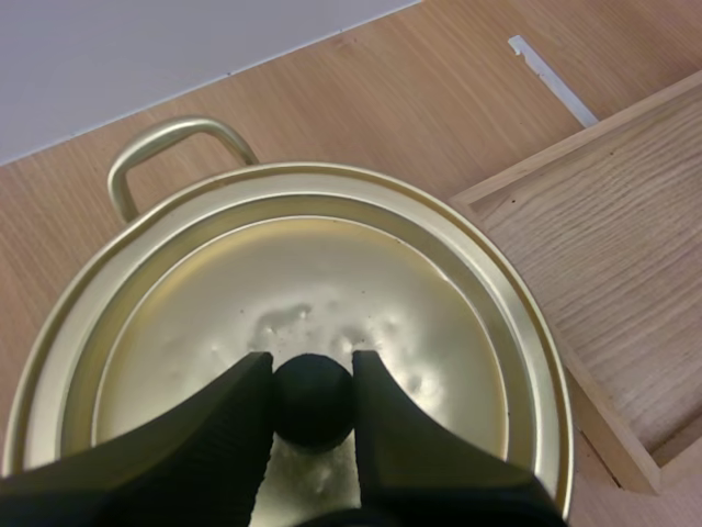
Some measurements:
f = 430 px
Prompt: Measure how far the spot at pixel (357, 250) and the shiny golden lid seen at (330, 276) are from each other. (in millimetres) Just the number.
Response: 14

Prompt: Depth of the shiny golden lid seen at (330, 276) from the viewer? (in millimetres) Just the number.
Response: 152

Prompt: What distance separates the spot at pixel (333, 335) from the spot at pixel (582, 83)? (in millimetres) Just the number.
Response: 261

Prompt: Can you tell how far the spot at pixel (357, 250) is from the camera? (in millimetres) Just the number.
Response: 158

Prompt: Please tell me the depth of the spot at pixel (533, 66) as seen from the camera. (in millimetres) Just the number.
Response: 289

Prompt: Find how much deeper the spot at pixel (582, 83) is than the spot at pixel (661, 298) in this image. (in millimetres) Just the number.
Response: 60

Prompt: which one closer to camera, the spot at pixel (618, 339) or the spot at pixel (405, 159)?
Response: spot at pixel (618, 339)

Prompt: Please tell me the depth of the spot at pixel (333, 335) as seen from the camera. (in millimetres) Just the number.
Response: 142

